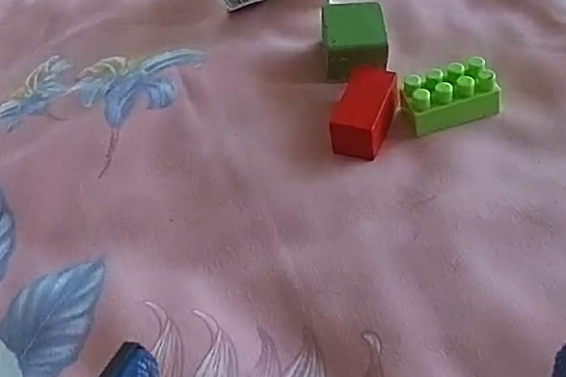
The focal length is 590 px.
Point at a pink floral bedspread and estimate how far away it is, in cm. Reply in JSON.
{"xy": [451, 289], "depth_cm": 22.0}
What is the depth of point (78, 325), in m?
0.22
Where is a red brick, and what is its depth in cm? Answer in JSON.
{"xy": [364, 125], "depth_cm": 25.2}
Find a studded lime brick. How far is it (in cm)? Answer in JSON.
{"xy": [451, 101], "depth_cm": 26.1}
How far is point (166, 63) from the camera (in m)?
0.29
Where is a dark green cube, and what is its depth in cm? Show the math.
Pixel: (355, 39)
Edge pixels: (321, 42), (388, 40)
Size in pixels = sqrt((388 - 321)^2 + (42 - 40)^2) = 67 px
True size ≈ 3.1 cm
Distance = focal length * true size / size in pixels = 590 * 3.1 / 67 = 27.3 cm
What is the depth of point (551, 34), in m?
0.29
